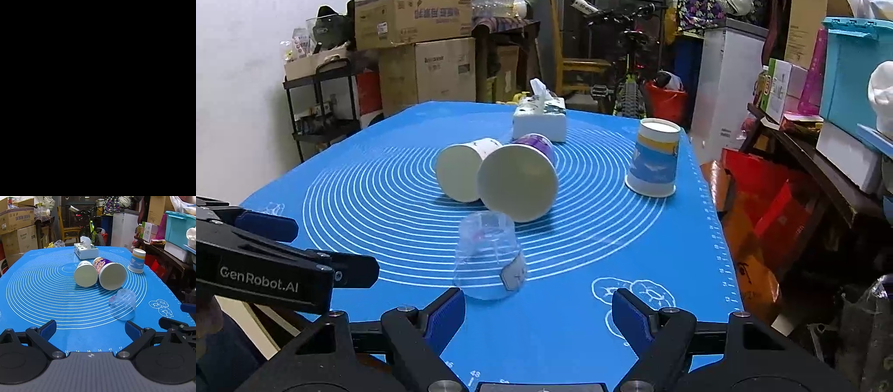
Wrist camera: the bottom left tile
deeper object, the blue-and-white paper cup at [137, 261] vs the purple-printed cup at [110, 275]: blue-and-white paper cup
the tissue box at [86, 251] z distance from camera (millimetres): 475
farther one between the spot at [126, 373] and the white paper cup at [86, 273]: white paper cup at [86, 273]
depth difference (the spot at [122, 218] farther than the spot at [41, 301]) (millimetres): 1072
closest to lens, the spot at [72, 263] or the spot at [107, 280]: spot at [107, 280]
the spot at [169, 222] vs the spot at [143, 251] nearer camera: spot at [143, 251]
